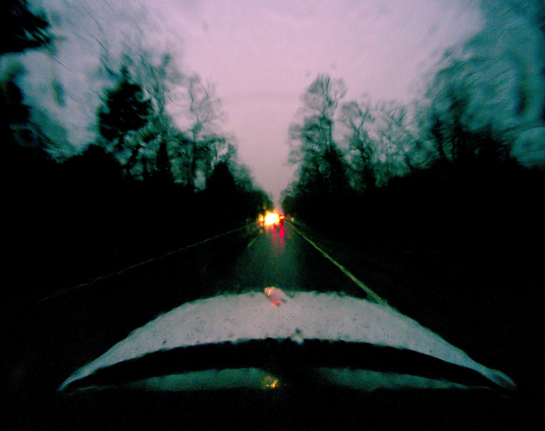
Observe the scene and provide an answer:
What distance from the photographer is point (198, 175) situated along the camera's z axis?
29643 mm

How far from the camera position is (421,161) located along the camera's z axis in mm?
14655

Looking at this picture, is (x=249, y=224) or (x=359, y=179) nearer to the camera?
(x=359, y=179)

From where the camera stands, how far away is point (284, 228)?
98.6 feet

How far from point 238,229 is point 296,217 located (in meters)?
15.3

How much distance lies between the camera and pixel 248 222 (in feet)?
124

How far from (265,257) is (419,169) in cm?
1237

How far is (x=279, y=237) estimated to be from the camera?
98.3ft

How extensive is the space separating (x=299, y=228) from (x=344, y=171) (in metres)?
10.2

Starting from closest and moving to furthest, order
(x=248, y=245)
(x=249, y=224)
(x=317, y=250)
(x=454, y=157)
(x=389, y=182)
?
(x=317, y=250), (x=248, y=245), (x=454, y=157), (x=389, y=182), (x=249, y=224)

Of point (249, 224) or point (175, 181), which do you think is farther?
point (249, 224)

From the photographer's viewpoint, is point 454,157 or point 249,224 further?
point 249,224

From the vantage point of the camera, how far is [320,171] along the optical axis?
141ft

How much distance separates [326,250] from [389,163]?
12.1 metres

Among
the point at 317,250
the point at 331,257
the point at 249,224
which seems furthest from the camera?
the point at 249,224

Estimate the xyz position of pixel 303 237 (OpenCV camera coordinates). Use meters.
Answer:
(1.93, 1.63, 14.44)

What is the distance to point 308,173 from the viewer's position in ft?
146

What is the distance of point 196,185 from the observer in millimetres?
29446

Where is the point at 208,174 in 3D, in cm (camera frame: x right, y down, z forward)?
(-975, -568, 2948)

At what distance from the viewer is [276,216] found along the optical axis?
30.1m

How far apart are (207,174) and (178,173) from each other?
3808 millimetres

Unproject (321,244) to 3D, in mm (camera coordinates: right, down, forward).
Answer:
(2351, 1559, 10680)

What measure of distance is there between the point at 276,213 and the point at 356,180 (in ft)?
39.2
